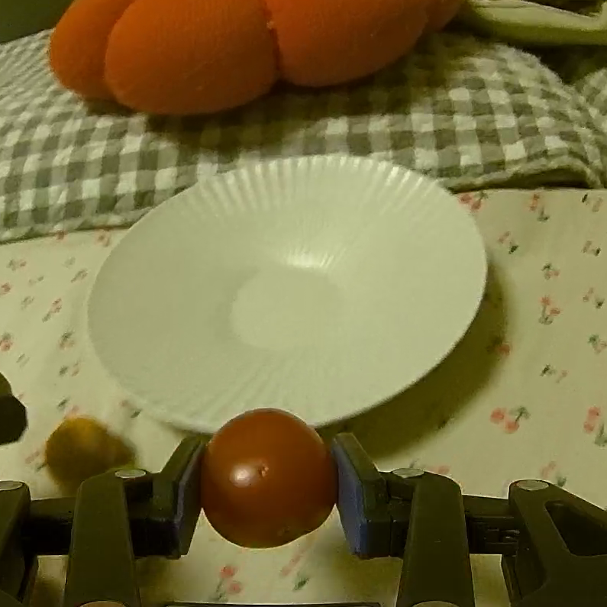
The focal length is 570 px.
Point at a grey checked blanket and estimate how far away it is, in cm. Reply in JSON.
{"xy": [25, 161], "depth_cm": 42.8}
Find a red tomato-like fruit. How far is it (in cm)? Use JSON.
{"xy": [267, 471], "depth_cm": 11.9}
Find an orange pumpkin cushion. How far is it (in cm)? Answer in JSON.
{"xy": [330, 6], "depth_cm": 33.7}
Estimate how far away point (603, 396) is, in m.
0.237
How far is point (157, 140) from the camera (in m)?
0.408
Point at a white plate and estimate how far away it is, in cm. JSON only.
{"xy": [309, 288], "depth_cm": 32.6}
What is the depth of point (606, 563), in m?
0.061
